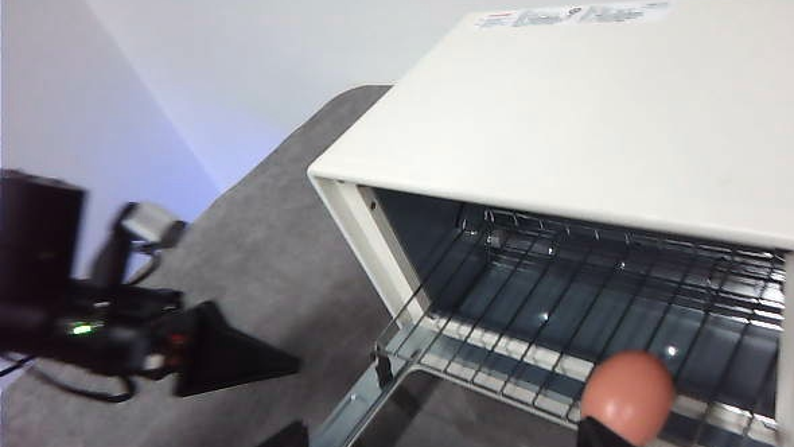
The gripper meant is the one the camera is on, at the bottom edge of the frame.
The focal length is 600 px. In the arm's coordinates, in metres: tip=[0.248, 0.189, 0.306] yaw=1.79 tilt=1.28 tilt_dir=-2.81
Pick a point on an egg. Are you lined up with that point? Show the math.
Egg: at (629, 395)
Going straight down, the gripper lands: below the picture
Gap right in the picture ≈ 0.041 m
Gap up in the picture ≈ 0.147 m
Picture right, in the arm's axes = (cos(yaw), sin(yaw)) = (cos(1.79), sin(1.79)) = (-0.217, 0.976)
Picture up, in the arm's axes = (-sin(yaw), cos(yaw)) = (-0.976, -0.217)
Move = gap right · picture right + gap up · picture up = 0.041 · (-0.217, 0.976) + 0.147 · (-0.976, -0.217) = (-0.152, 0.008) m
New position = tip + move = (0.248, 0.189) + (-0.152, 0.008) = (0.096, 0.197) m
Length of the move = √((-0.152)² + 0.008²) = 0.152 m
Lined up (within 0.02 m)? 0.152 ≥ 0.02, so no
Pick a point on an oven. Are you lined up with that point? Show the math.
Oven: at (587, 183)
Going straight down, the gripper lands: below the picture
Gap right in the picture ≈ 0.050 m
Gap up in the picture ≈ 0.189 m
Picture right, in the arm's axes = (cos(yaw), sin(yaw)) = (cos(1.79), sin(1.79)) = (-0.217, 0.976)
Picture up, in the arm's axes = (-sin(yaw), cos(yaw)) = (-0.976, -0.217)
Move = gap right · picture right + gap up · picture up = 0.050 · (-0.217, 0.976) + 0.189 · (-0.976, -0.217) = (-0.195, 0.008) m
New position = tip + move = (0.248, 0.189) + (-0.195, 0.008) = (0.053, 0.197) m
Length of the move = √((-0.195)² + 0.008²) = 0.195 m
Lined up (within 0.02 m)? 0.195 ≥ 0.02, so no
